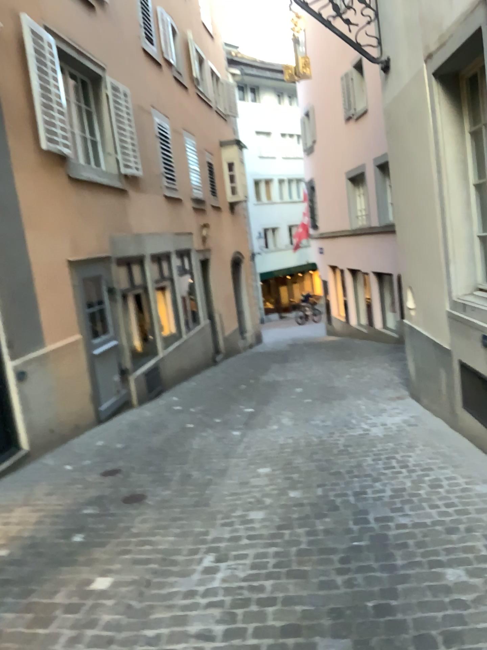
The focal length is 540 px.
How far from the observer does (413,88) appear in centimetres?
442

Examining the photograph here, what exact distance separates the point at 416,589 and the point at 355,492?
1197 millimetres

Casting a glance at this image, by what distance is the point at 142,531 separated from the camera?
3322 millimetres

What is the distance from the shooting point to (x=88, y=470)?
4.68 meters

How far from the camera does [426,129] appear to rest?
4.27m

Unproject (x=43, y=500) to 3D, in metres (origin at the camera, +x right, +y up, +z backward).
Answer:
(-1.47, -1.35, -4.01)

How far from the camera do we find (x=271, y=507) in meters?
3.43

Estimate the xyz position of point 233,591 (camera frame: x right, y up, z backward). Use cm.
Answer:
(-4, -125, -248)

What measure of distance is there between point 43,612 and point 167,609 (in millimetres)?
603

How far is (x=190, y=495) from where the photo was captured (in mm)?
3867

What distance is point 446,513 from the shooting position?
3012 mm

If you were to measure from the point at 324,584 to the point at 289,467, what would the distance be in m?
1.80

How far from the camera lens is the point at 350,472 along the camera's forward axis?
3914mm

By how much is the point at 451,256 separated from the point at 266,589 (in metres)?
2.95

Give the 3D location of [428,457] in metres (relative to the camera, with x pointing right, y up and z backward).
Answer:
(1.37, -1.02, -3.98)

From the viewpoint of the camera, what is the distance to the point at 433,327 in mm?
4727

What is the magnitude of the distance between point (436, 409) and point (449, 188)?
1.98m
